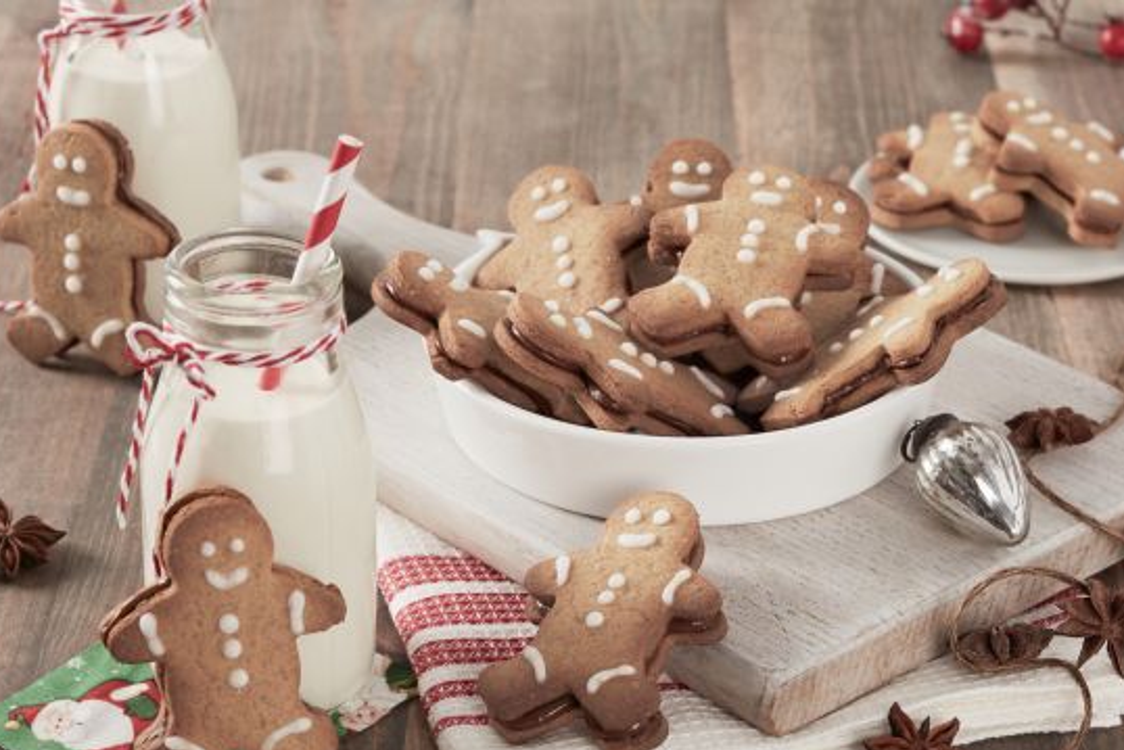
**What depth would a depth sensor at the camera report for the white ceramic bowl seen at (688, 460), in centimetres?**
111.2 cm

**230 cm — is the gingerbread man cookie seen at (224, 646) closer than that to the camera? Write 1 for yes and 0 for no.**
1

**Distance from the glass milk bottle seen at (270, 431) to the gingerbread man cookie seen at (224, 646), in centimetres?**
7.0 cm

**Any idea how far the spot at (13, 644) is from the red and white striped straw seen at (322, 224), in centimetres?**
21.8 cm

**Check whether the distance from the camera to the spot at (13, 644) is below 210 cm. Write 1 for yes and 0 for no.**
1

